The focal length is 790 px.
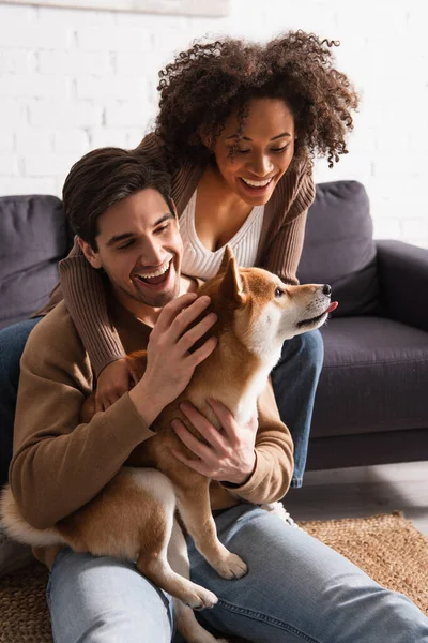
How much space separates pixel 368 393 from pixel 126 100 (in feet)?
5.39

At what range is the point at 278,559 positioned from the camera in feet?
4.63

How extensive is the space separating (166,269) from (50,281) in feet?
4.70

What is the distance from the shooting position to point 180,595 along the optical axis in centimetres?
131

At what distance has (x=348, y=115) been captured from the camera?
1.81 meters

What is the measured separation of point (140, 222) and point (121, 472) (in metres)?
0.44

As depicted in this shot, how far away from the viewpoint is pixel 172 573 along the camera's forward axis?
1313 millimetres

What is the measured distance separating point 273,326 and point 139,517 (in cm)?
38

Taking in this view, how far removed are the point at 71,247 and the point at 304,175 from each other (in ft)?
4.12

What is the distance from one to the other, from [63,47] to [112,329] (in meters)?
2.06

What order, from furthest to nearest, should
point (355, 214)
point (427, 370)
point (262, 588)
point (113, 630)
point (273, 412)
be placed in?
point (355, 214) > point (427, 370) > point (273, 412) > point (262, 588) > point (113, 630)

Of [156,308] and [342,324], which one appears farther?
[342,324]

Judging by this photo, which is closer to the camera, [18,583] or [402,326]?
[18,583]

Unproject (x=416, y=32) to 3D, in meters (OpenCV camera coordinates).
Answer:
(0.93, -1.32, 3.62)

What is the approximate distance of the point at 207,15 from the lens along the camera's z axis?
10.9ft

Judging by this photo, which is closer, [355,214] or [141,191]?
[141,191]

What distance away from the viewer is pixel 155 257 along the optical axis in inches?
55.4

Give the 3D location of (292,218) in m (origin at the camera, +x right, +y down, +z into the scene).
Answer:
(0.19, -0.25, 1.90)

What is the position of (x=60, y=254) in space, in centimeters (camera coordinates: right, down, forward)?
(-56, -24, 285)

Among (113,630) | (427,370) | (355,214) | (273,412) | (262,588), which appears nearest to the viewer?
(113,630)

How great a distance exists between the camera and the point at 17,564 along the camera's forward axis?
1.78 m

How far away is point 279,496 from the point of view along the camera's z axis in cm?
157

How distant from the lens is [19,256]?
2779 mm
